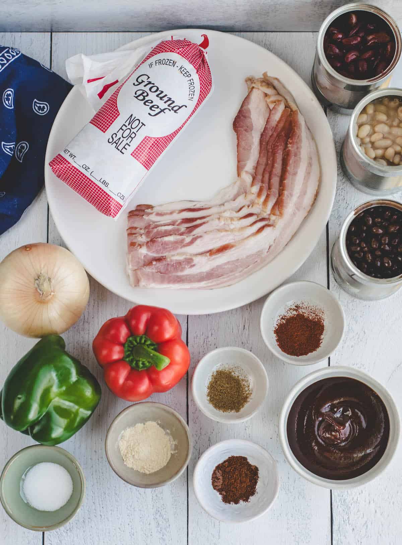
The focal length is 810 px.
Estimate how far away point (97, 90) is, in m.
0.781
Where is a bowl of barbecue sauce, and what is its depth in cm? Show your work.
Position in the image: (339, 427)
Edge pixels: (327, 367), (350, 487)
Size in pixels = sqrt((350 - 327)**2 + (487 - 367)**2) = 122 px
True size ~ 11.3 cm
Distance from the camera = focal length * true size / size in pixels = 810 * 11.3 / 122 = 75.0 cm
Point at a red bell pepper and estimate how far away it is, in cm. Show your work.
Position in the image: (141, 352)
Edge pixels: (106, 383), (177, 321)
Size in pixels = sqrt((177 - 106)**2 + (383 - 321)**2) = 94 px
True size ~ 8.7 cm
Distance from the camera = focal length * true size / size in pixels = 810 * 8.7 / 94 = 75.0 cm
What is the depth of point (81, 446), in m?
0.787
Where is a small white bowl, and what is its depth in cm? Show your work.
Position in the image: (390, 414)
Edge pixels: (324, 367), (357, 485)
Size in pixels = sqrt((357 - 324)**2 + (485 - 367)**2) = 123 px
True size ~ 11.2 cm
Distance from the camera = focal length * true size / size in pixels = 810 * 11.2 / 123 = 73.8 cm
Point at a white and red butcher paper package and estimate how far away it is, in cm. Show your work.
Position in the image: (131, 116)
Edge pixels: (79, 193), (184, 39)
Size in pixels = sqrt((184 - 79)**2 + (193 - 39)**2) = 186 px
True size ~ 17.2 cm
Distance from the camera = focal length * true size / size in pixels = 810 * 17.2 / 186 = 74.9 cm
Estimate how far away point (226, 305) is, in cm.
77.0
